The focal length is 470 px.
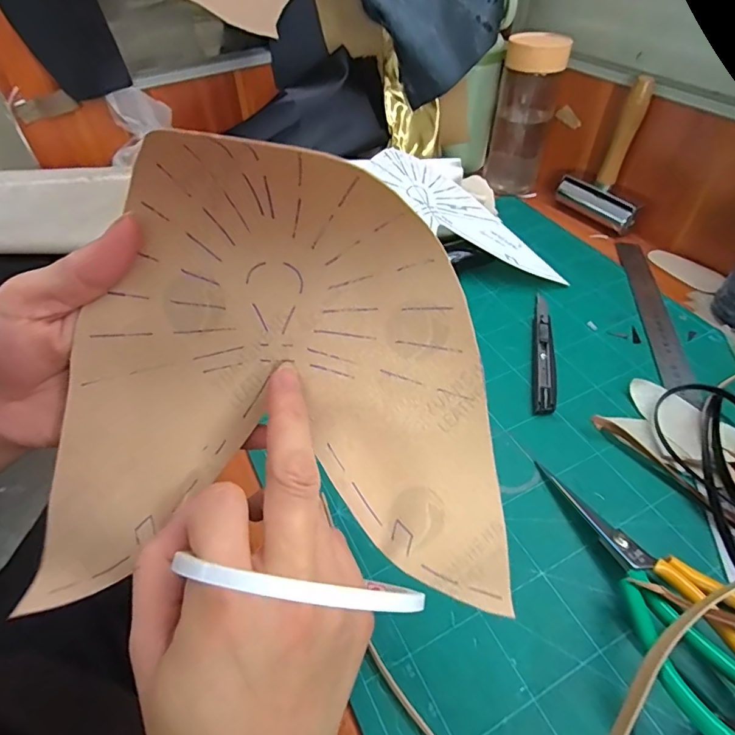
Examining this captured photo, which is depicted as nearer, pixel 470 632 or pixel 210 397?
pixel 210 397

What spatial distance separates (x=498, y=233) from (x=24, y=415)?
0.464 m

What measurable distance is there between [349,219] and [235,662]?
0.519 ft

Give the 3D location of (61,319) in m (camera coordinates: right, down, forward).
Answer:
(-0.132, -0.021, 0.201)

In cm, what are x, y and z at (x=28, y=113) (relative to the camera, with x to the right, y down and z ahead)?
(-35.3, -26.5, 48.9)

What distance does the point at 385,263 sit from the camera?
0.190 meters

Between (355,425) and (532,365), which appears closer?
(355,425)

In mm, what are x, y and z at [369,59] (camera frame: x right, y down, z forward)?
(2, -387, 588)

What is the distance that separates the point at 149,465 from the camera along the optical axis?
215 mm

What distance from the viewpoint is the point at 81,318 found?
204 mm

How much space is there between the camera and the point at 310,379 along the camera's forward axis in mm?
210

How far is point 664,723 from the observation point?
0.253 meters

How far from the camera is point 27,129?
19.70 inches

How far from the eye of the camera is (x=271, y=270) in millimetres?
198

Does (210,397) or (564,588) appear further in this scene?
(564,588)

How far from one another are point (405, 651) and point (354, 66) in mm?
639

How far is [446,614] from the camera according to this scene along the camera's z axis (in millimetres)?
290

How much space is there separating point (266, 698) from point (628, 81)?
25.17 inches

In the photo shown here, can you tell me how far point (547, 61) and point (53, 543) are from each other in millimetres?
649

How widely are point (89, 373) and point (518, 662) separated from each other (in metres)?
0.279

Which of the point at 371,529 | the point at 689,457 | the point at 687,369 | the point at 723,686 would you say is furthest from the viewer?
the point at 687,369

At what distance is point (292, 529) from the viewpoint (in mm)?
169

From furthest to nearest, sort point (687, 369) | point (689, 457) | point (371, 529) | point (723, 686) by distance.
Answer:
point (687, 369) → point (689, 457) → point (723, 686) → point (371, 529)
